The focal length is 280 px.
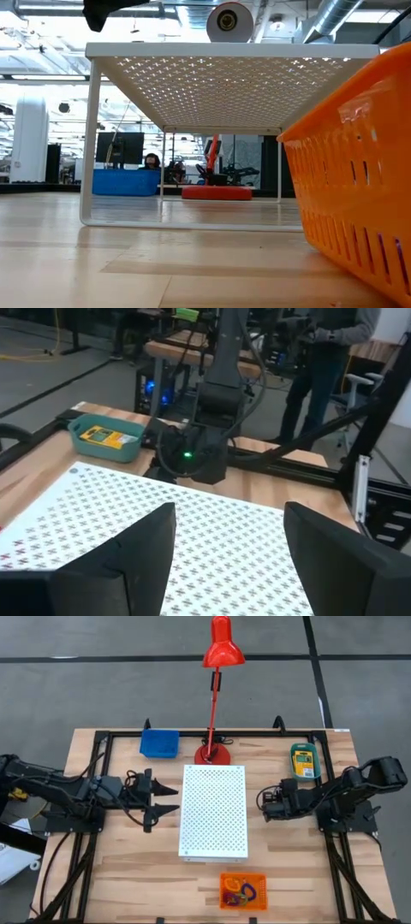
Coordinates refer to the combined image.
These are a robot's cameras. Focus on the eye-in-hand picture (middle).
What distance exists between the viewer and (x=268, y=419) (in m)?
3.11

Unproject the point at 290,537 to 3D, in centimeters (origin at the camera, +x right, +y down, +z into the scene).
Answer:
(3.1, 2.7, 9.9)

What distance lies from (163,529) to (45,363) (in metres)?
4.11

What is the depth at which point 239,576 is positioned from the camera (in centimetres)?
26.7

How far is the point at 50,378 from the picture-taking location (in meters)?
3.08

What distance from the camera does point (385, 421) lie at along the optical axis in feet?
1.93

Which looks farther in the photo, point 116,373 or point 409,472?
point 116,373

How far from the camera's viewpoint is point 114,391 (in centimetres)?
306.8

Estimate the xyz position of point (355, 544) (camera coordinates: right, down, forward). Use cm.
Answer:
(3.8, 2.1, 6.9)

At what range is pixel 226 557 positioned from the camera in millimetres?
284

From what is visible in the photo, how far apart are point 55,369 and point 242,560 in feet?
12.38

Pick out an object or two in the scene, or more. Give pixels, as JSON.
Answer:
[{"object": "table", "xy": [269, 370]}]

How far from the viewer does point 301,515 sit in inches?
3.58

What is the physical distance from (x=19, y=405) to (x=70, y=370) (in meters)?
1.15

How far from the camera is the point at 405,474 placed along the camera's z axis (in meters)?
2.68

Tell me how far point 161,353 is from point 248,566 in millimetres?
1781

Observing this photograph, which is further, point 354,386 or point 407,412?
point 407,412
